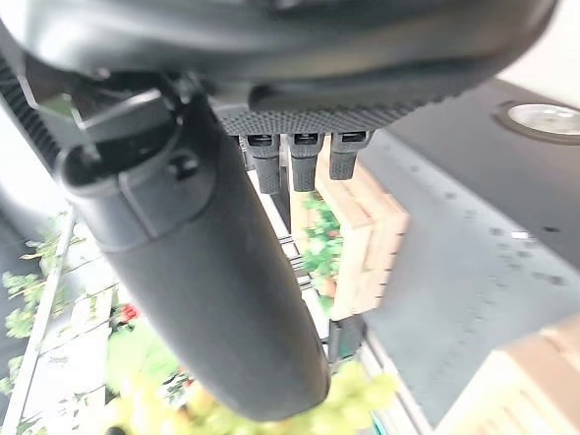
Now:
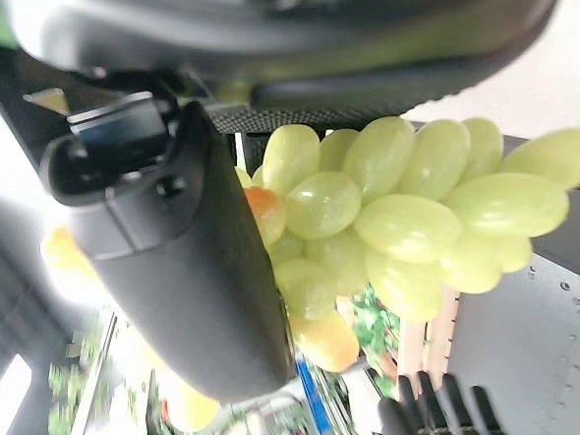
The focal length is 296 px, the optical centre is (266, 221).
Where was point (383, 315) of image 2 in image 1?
[332, 244]
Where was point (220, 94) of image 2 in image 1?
on the gripper
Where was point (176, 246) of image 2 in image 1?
moved
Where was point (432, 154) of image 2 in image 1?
hidden
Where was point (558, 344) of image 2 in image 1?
[479, 282]
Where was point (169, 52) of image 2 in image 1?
on the gripper
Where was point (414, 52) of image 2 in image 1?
on the gripper
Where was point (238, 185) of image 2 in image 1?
moved
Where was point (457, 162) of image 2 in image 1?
hidden
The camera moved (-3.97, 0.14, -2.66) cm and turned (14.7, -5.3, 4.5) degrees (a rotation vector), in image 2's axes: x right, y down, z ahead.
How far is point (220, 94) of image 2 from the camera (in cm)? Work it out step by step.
Match in image 1: it moves with the camera, so can't triangulate
Depth by eye ≈ 6.0 cm
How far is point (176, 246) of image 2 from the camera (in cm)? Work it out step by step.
Match in image 1: it moved, so can't triangulate
Depth by eye ≈ 5.5 cm
